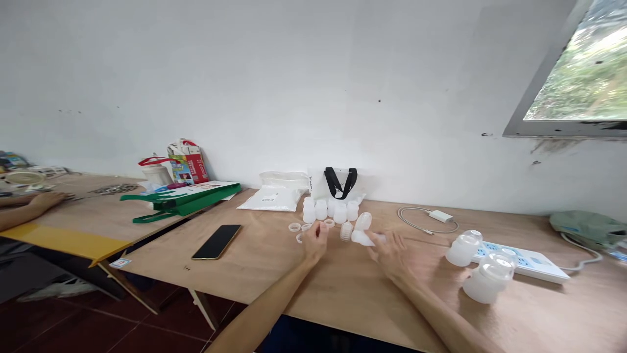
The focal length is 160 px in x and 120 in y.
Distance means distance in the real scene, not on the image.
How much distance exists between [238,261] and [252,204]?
1.103 feet

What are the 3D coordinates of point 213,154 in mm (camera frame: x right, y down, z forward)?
(-626, -189, 934)

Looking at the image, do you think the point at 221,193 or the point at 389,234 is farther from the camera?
the point at 221,193

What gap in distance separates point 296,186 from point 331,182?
32.1cm

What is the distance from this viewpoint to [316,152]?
76.4 cm

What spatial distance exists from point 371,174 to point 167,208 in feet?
3.224

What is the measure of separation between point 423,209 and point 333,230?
46.6 centimetres

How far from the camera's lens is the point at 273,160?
0.838 metres

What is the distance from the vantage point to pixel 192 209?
27.71 inches

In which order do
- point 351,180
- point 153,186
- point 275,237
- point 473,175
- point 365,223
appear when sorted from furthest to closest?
1. point 153,186
2. point 473,175
3. point 351,180
4. point 275,237
5. point 365,223

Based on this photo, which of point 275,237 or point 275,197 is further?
point 275,197

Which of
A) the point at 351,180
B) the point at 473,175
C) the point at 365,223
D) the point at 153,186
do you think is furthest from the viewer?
the point at 153,186

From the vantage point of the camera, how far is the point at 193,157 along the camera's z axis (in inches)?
34.29

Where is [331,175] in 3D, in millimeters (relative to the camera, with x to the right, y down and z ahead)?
(51, -15, 600)

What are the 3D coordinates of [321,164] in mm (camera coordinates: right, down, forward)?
(18, -91, 775)

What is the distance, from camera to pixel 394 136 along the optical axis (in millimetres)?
677

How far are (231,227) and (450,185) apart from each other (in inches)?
38.28

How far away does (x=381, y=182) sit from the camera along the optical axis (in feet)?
2.535

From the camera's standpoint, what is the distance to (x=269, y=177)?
2.928ft

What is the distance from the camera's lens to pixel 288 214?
0.688 metres

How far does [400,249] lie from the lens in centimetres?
36.8

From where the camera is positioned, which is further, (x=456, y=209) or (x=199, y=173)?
(x=199, y=173)

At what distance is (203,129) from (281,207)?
74.8 centimetres
